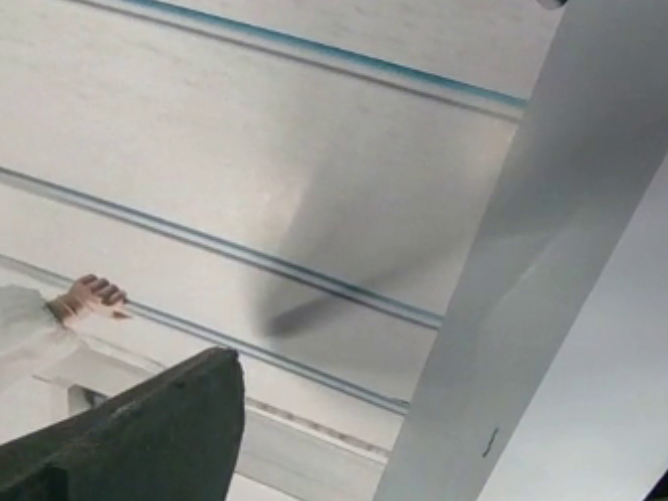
I want to know how far the spot at <32, 386> is from the camera.
Answer:
Maybe 199 mm.
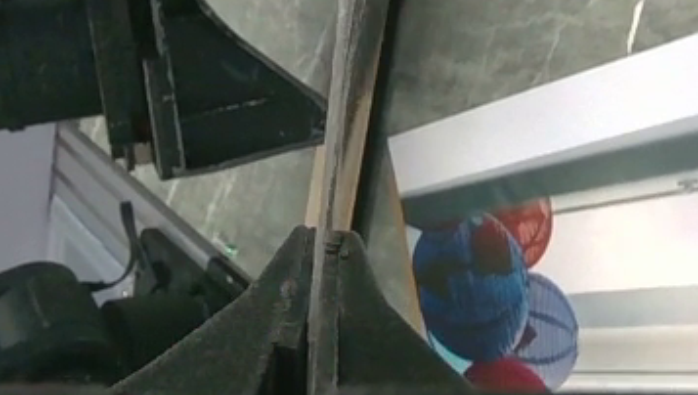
I want to know how far the spot at <579, 235> is from the camera.
Answer:
Maybe 322 mm.
